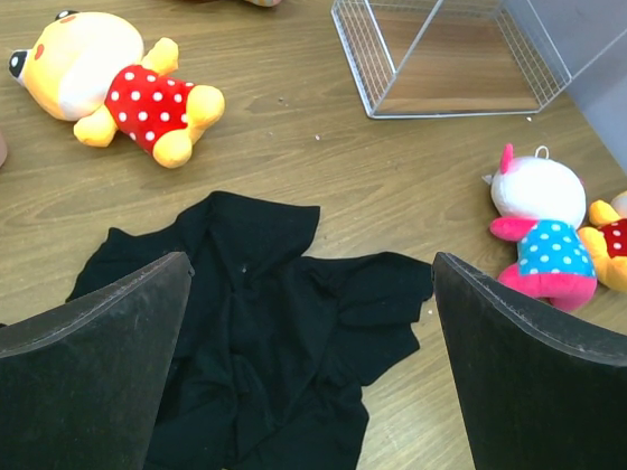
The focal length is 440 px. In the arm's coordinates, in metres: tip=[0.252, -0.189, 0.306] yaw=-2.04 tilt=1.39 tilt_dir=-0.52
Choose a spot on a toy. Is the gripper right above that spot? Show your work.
Toy: pixel (86, 73)
Spot straight below the gripper: (229, 373)
Offset right in the image ≈ -0.164 m
Offset up in the image ≈ 0.249 m
Image right, in the arm's axes = (cos(yaw), sin(yaw)) = (cos(-2.04), sin(-2.04)) = (-0.452, -0.892)
Image up, in the arm's axes = (-sin(yaw), cos(yaw)) = (0.892, -0.452)
Move = offset right × image right + offset up × image up = -0.164 × (-0.452, -0.892) + 0.249 × (0.892, -0.452) = (0.296, 0.034) m
New position = tip + move = (0.252, -0.189) + (0.296, 0.034) = (0.548, -0.155) m
Length of the move = √(0.296² + 0.034²) = 0.298 m
Lined up (within 0.02 m)? 0.298 ≥ 0.02, so no
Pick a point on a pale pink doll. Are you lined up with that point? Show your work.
Pale pink doll: pixel (537, 194)
Spot straight below the gripper: (229, 373)
Offset right in the image ≈ 0.330 m
Offset up in the image ≈ 0.209 m
Image right, in the arm's axes = (cos(yaw), sin(yaw)) = (cos(-2.04), sin(-2.04)) = (-0.452, -0.892)
Image up, in the arm's axes = (-sin(yaw), cos(yaw)) = (0.892, -0.452)
Move = offset right × image right + offset up × image up = 0.330 × (-0.452, -0.892) + 0.209 × (0.892, -0.452) = (0.037, -0.389) m
New position = tip + move = (0.252, -0.189) + (0.037, -0.389) = (0.289, -0.578) m
Length of the move = √(0.037² + (-0.389)²) = 0.391 m
Lined up (within 0.02 m)? 0.391 ≥ 0.02, so no
